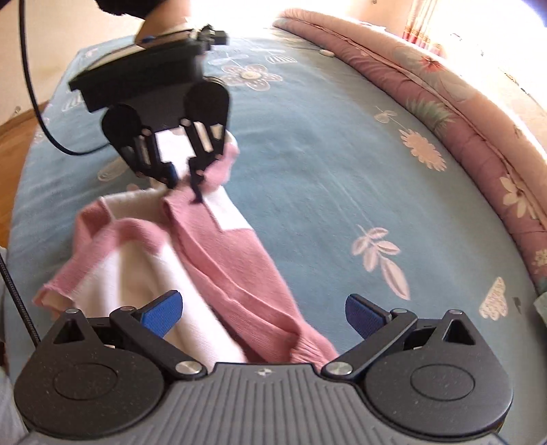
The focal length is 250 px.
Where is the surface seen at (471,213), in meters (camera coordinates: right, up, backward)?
(0.464, 0.053, -0.437)

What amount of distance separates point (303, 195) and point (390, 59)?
0.704 metres

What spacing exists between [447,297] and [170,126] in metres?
0.422

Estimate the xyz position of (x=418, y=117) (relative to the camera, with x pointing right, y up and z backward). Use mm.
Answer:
(466, 363, -620)

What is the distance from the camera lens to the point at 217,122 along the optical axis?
204 mm

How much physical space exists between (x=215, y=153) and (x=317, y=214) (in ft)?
0.569

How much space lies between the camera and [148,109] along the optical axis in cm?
18.4

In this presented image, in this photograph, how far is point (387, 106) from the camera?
2.032ft

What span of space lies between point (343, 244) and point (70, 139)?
1.754 feet

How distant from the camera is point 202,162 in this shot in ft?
0.823

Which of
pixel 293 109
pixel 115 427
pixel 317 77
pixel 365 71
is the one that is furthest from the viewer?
pixel 365 71

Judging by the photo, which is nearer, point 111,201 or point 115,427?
point 115,427

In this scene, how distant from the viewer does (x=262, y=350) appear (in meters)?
0.212

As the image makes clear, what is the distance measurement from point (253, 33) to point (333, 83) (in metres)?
0.554

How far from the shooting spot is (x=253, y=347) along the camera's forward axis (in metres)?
0.216

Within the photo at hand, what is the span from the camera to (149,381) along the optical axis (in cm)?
5.1

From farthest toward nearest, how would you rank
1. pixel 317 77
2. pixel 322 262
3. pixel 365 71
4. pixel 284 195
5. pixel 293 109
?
pixel 365 71, pixel 317 77, pixel 293 109, pixel 284 195, pixel 322 262

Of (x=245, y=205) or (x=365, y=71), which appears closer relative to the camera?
(x=245, y=205)

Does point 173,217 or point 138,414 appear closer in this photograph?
point 138,414

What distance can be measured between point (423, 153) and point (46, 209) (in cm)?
77.9

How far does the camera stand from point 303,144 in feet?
1.427

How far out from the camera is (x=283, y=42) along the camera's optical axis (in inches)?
31.92

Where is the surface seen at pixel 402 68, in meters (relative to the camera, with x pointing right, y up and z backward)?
(0.444, 0.545, -0.612)
